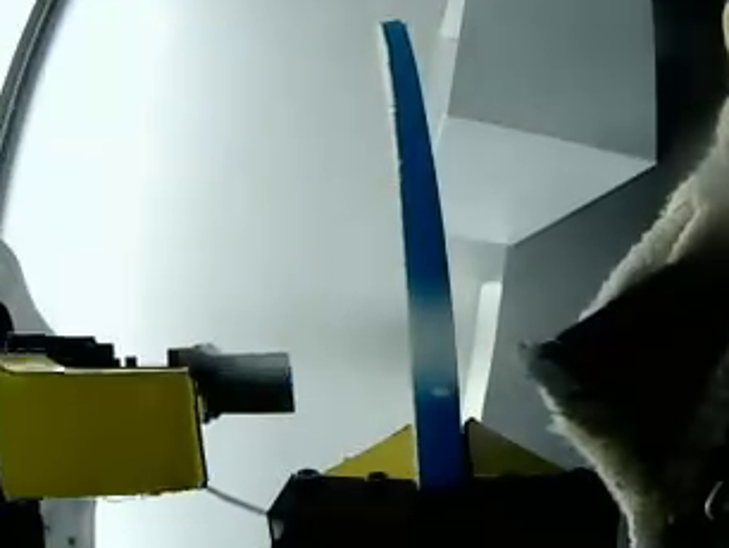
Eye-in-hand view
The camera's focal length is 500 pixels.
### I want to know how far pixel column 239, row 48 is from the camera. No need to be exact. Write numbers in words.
one hundred sixty centimetres

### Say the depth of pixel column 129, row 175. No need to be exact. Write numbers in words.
one hundred sixty-two centimetres

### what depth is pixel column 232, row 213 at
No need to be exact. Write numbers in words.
one hundred sixty centimetres

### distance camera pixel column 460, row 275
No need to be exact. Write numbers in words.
one hundred fifty-seven centimetres

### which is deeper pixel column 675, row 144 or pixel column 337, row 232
pixel column 337, row 232

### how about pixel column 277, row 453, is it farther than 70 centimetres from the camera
yes

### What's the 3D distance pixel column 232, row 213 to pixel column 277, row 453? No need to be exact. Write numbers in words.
seventy-nine centimetres

